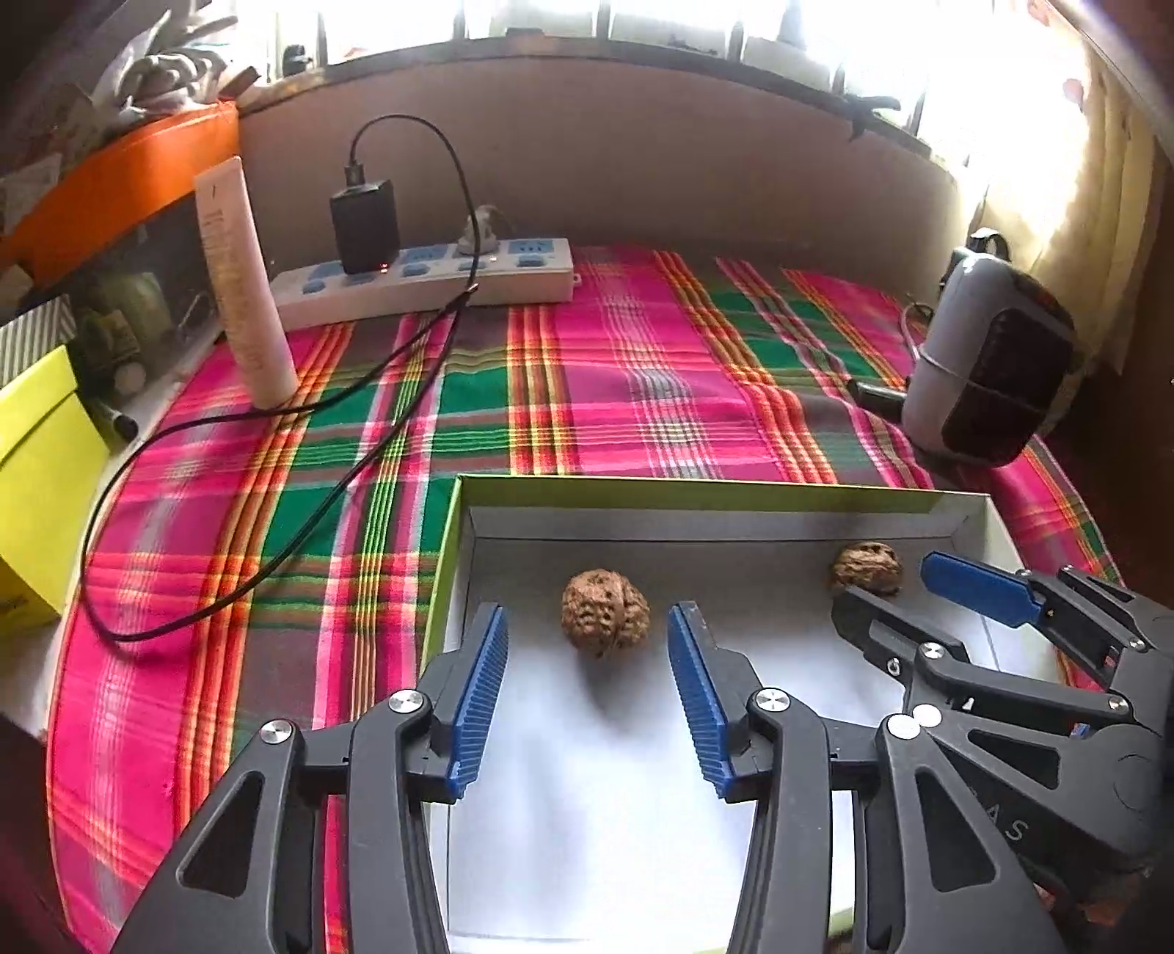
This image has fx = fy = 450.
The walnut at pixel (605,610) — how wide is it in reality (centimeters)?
2.6
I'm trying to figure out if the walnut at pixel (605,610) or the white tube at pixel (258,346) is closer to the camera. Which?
walnut
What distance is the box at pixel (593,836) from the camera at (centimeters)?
10.6
